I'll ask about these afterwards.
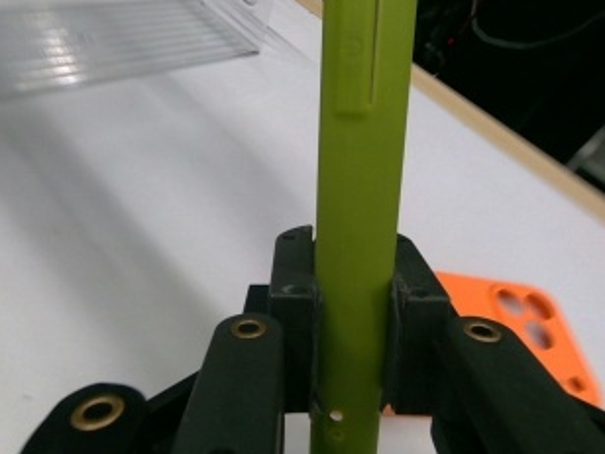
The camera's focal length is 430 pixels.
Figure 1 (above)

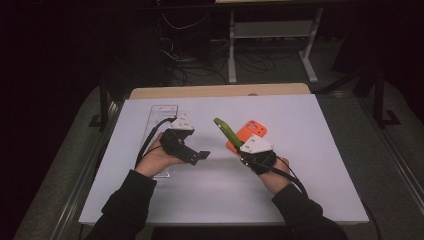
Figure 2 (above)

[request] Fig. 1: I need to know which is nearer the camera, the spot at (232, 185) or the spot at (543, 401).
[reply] spot at (543, 401)
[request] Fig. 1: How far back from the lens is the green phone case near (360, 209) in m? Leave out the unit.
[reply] 0.075
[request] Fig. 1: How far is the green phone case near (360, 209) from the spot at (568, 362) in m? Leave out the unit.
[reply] 0.197
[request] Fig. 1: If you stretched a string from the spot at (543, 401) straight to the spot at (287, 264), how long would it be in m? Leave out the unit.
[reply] 0.047
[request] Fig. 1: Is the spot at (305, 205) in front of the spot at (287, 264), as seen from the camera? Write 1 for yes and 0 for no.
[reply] 0
